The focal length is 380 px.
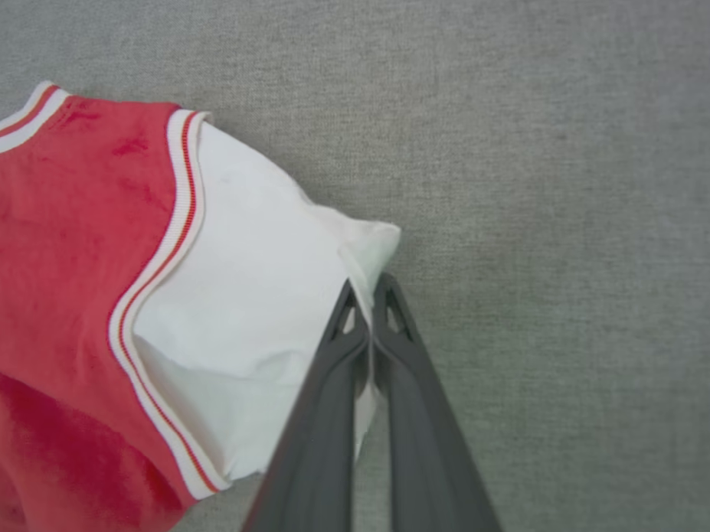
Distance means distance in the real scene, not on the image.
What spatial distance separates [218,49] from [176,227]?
87mm

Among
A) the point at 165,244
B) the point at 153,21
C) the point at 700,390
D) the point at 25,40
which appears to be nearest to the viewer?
the point at 700,390

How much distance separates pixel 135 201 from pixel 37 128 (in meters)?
0.073

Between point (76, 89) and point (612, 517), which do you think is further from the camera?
point (76, 89)

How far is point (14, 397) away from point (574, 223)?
9.53 inches

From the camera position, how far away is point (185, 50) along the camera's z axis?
175mm

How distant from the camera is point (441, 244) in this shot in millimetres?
139

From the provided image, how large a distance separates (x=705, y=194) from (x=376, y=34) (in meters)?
0.137

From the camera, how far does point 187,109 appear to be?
169 mm

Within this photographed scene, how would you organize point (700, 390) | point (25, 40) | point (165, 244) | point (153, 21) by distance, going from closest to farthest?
1. point (700, 390)
2. point (165, 244)
3. point (153, 21)
4. point (25, 40)

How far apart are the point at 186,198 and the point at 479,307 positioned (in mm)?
122

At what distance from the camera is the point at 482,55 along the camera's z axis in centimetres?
14.3

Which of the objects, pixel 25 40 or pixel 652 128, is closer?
pixel 652 128

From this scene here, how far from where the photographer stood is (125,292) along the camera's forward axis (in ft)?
0.503

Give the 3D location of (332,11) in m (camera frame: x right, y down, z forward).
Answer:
(-0.010, -0.111, 0.160)

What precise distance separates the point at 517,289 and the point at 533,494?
7.2 centimetres

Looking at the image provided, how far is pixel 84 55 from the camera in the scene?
7.48 inches

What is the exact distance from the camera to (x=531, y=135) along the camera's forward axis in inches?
5.36

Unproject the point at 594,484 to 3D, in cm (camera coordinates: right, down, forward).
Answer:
(8.2, 7.5, 12.4)

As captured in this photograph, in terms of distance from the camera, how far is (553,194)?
13.3cm

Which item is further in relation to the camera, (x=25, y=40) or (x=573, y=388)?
(x=25, y=40)

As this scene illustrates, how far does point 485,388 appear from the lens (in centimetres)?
13.3

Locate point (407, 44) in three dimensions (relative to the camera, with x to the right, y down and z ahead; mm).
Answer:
(21, -91, 150)
